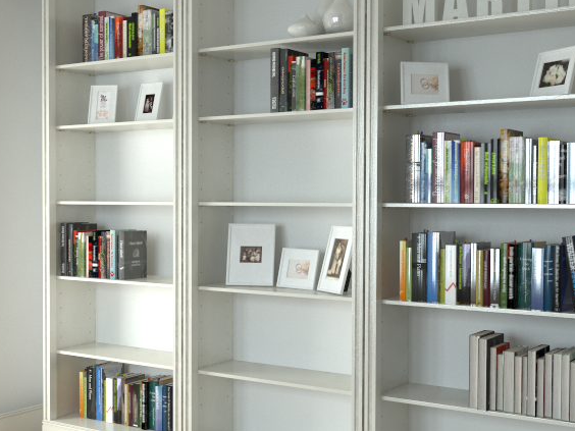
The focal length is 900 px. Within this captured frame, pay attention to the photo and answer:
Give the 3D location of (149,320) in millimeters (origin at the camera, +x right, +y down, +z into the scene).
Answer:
(-763, 580, 4947)

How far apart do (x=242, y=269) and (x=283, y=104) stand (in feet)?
2.77

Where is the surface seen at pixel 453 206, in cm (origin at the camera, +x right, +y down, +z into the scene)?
(66, -4, 367)

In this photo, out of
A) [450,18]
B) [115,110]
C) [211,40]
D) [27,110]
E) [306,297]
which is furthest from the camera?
[27,110]

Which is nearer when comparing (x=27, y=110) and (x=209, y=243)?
(x=209, y=243)

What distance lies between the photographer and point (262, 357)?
456 cm

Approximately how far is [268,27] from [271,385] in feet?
5.88

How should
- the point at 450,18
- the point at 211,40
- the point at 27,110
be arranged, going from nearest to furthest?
the point at 450,18 → the point at 211,40 → the point at 27,110

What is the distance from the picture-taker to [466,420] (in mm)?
4004

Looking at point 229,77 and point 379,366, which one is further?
point 229,77

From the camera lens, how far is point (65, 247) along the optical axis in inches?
192

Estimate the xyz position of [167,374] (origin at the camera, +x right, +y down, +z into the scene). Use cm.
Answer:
(-65, 87, 489)

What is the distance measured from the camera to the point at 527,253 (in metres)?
3.56

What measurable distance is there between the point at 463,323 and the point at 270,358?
1031 millimetres

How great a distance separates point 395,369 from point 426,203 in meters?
0.77

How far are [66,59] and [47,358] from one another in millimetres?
1646

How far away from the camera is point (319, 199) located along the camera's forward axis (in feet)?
14.3

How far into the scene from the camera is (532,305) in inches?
139

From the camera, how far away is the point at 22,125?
5189 millimetres

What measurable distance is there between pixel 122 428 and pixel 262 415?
0.76 metres

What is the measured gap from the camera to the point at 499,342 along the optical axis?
3711 millimetres

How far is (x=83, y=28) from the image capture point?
4.89 metres

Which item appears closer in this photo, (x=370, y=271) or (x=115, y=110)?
(x=370, y=271)
